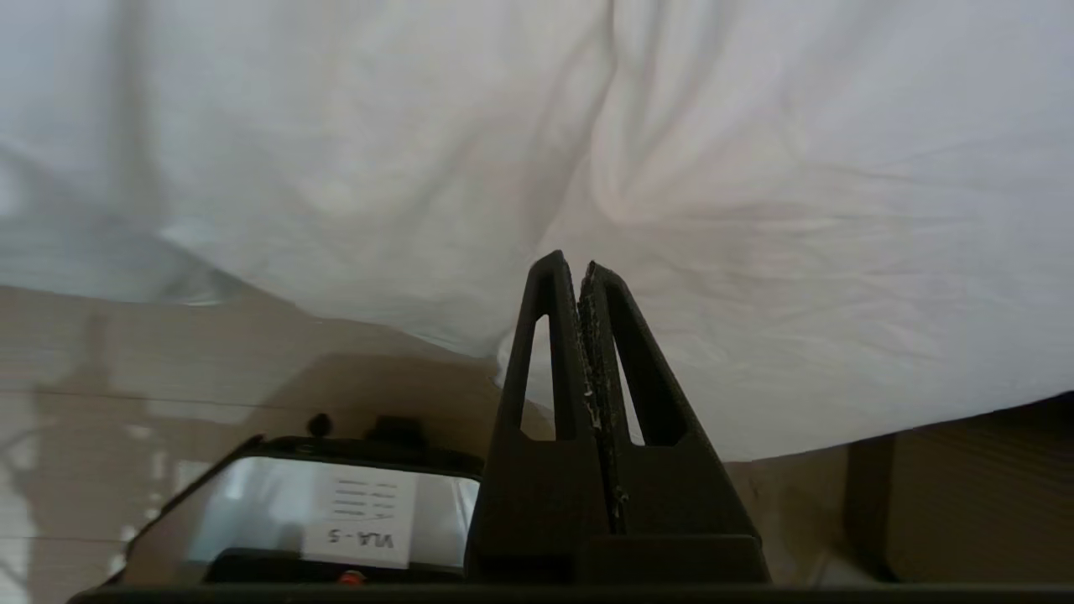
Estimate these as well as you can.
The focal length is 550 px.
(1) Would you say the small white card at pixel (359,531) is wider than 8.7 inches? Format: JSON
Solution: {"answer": false}
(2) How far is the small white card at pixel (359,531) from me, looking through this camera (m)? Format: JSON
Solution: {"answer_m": 0.52}
